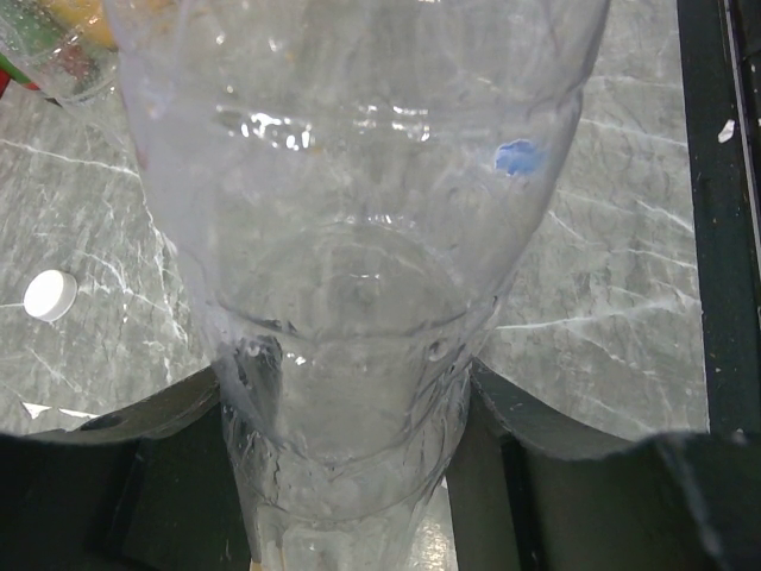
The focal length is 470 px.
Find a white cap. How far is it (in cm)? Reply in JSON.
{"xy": [51, 292], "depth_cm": 35.5}
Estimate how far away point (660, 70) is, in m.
0.280
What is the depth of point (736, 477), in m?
0.034
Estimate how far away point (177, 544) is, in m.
0.075
